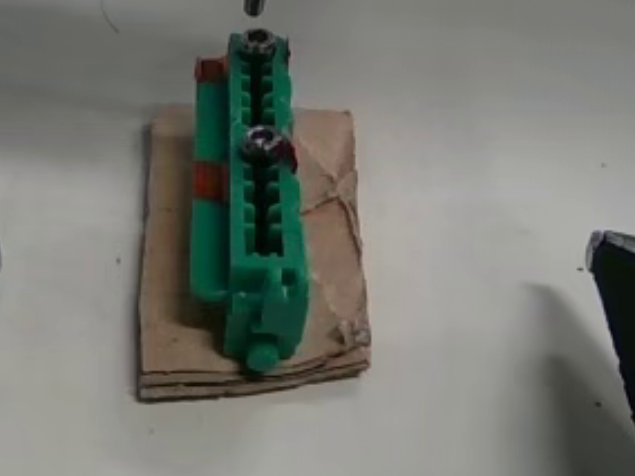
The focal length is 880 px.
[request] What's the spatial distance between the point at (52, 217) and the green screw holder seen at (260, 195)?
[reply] Roughly 1.2 inches
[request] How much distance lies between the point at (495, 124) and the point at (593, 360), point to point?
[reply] Roughly 1.7 inches
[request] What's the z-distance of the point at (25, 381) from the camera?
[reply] Roughly 3.9 inches
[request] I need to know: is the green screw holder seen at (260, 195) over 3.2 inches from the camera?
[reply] Yes
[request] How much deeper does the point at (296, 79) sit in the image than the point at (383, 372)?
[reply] Roughly 1.5 inches
